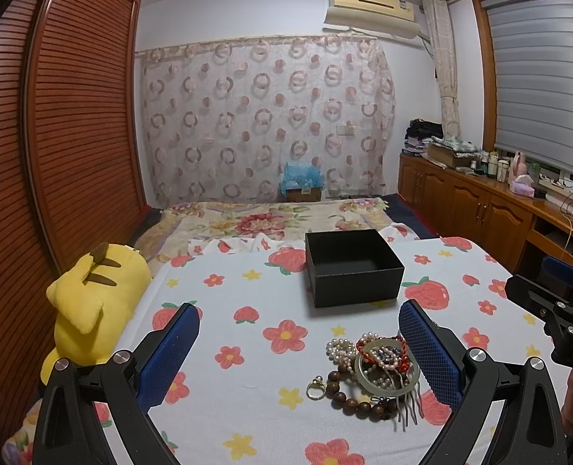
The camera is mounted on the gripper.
### Is pixel (384, 190) at less than 20 feet from the camera? Return JSON.
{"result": true}

### Ranking pixel (227, 358) and pixel (455, 135) by distance from the camera, which comes out farther? Return JSON.
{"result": "pixel (455, 135)"}

### Depth check: is pixel (151, 358) in front of pixel (429, 176) from the camera's point of view? Return JSON.
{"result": true}

### ok so pixel (467, 54) and pixel (208, 362), which one is further away from the camera in this shot
Return JSON.
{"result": "pixel (467, 54)"}

### For the log: distance between pixel (208, 362) and pixel (384, 190)? Give it in feet. A rough figure will do. Return JSON.
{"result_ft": 8}

